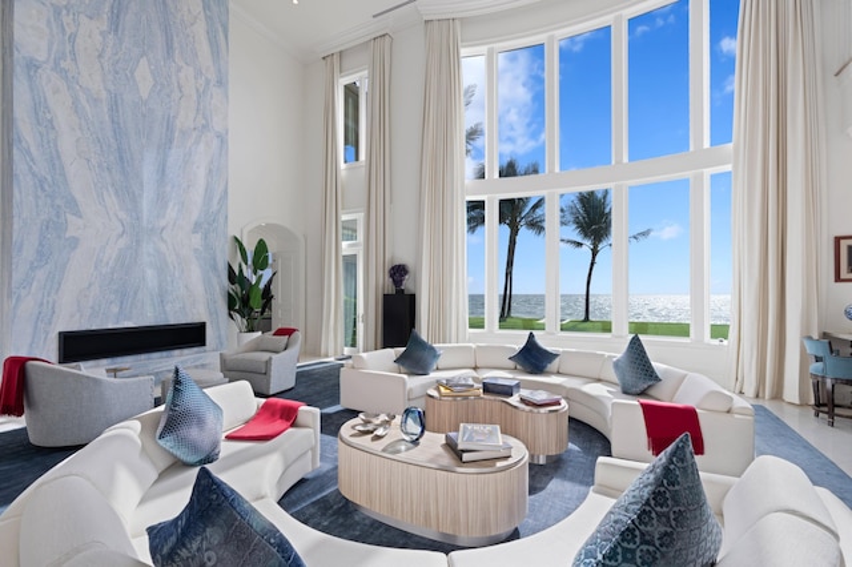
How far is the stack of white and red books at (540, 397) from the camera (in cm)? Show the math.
Edge pixels: (519, 398), (562, 399)
True span ≈ 33.8 cm
Apparent span = √((562 - 519)² + (399 - 398)²) = 43 px
Focal length ≈ 430 px
Distance = focal length · true span / apparent span = 430 · 33.8 / 43 = 338.0 cm
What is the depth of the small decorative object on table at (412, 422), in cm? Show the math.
Edge pixels: (412, 406), (412, 442)
True span ≈ 21.9 cm
Apparent span = 442 - 406 = 36 px
Distance = focal length · true span / apparent span = 430 · 21.9 / 36 = 261.6 cm
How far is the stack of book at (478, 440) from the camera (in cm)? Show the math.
Edge pixels: (447, 446), (505, 440)
True span ≈ 31.7 cm
Apparent span = √((505 - 447)² + (446 - 440)²) = 58 px
Distance = focal length · true span / apparent span = 430 · 31.7 / 58 = 235.0 cm
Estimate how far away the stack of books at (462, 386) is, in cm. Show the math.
Edge pixels: (437, 386), (481, 386)
True span ≈ 39.7 cm
Apparent span = 481 - 437 = 44 px
Distance = focal length · true span / apparent span = 430 · 39.7 / 44 = 388.0 cm
